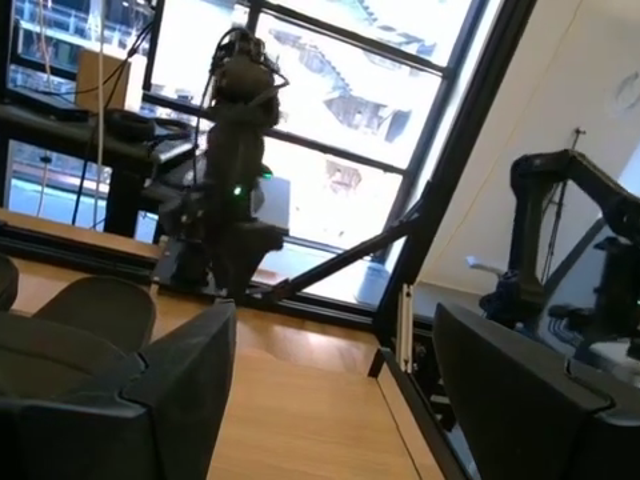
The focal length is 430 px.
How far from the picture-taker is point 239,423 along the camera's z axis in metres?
0.298

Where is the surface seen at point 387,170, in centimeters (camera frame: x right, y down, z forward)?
(53.4, -56.3, 352.8)

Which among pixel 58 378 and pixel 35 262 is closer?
pixel 58 378

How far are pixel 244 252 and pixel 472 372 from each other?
441mm

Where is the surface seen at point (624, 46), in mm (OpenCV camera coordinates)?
(2152, -1375, 3198)

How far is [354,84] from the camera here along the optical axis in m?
3.318

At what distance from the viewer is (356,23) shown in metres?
3.181

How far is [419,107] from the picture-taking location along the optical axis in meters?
3.415

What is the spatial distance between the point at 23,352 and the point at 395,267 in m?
0.661

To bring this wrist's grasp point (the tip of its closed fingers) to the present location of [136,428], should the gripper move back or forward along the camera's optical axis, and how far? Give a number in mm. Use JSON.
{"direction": "back", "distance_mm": 55}

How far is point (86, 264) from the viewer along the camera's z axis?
0.696 meters

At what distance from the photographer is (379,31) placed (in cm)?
321.2

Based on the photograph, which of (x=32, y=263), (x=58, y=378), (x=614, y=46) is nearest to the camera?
(x=58, y=378)

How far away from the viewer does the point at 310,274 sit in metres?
0.784

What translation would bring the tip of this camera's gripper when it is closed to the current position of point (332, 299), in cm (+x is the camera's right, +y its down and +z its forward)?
(2.1, 9.9, 76.1)

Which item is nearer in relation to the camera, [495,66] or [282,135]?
[495,66]

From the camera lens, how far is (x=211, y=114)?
475 mm

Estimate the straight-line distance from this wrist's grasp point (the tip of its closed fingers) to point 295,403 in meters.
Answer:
0.253

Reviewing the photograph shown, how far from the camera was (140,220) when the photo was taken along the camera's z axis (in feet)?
3.535

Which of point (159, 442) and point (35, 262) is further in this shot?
point (35, 262)

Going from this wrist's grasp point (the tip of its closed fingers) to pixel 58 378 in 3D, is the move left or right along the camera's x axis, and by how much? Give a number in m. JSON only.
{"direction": "left", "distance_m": 0.134}

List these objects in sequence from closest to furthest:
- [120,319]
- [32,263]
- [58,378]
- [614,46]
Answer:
[58,378] → [120,319] → [32,263] → [614,46]

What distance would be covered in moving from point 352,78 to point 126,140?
2.552m

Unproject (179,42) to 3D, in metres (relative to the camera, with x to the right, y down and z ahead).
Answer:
(-0.925, -1.299, 2.773)

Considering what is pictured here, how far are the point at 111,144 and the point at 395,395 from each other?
36.62 inches

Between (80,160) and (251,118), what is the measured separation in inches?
28.37

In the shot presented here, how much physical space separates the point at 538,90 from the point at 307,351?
10.737 feet
